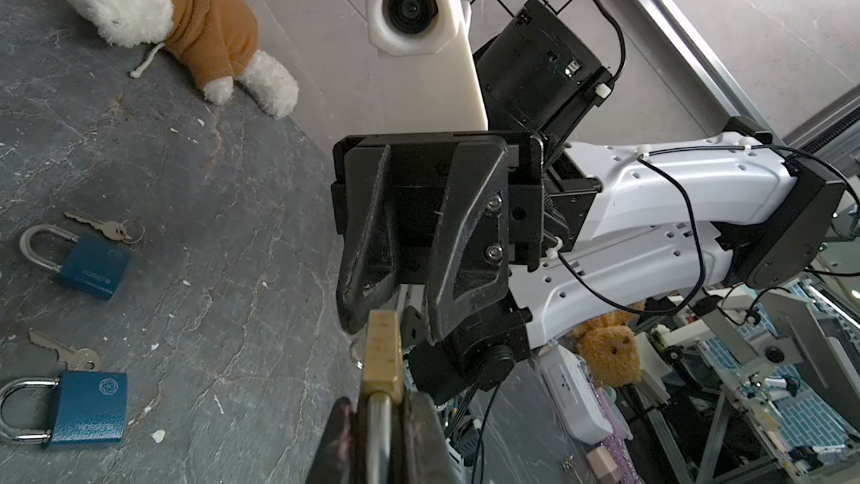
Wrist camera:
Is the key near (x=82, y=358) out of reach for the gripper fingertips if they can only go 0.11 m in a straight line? Yes
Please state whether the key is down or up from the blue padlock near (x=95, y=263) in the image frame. Down
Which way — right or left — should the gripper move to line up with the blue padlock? Left
